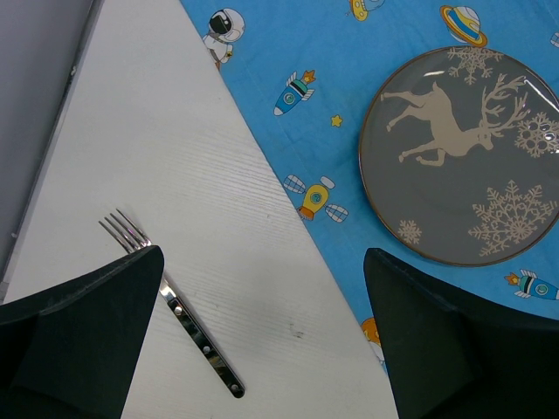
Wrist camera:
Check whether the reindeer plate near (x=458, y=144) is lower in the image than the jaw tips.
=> no
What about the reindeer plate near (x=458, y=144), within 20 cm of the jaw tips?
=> no
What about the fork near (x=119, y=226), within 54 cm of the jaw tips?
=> yes
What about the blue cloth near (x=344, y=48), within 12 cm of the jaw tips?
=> no
